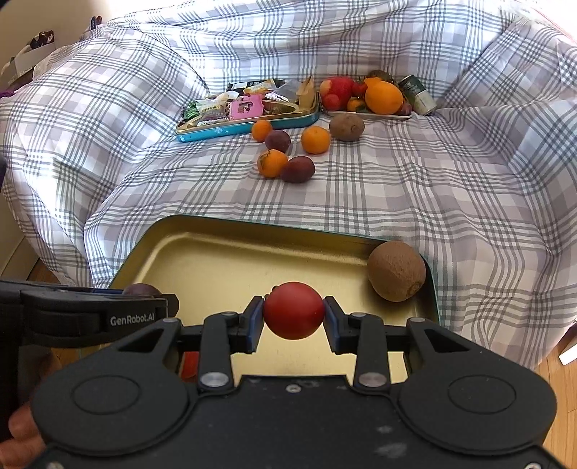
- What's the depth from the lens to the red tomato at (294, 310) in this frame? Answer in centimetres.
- 12.1cm.
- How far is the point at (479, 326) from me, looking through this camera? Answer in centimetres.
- 23.3cm.
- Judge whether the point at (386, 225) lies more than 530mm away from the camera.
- No.
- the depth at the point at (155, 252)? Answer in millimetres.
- 289mm.
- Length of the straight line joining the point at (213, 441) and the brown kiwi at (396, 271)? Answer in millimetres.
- 217mm.
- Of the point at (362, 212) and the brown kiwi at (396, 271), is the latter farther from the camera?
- No.
